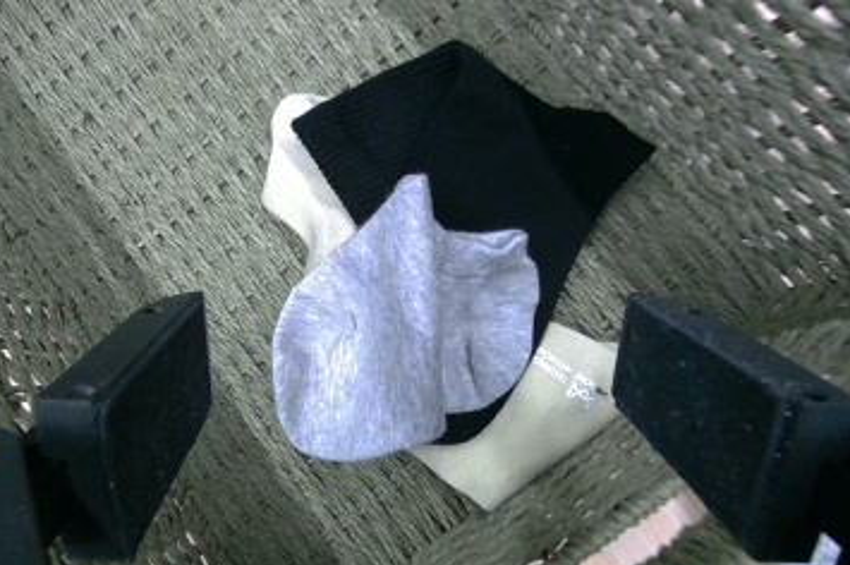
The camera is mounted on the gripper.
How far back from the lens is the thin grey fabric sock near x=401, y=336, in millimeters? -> 158 mm.
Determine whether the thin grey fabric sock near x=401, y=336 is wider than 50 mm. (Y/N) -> Y.
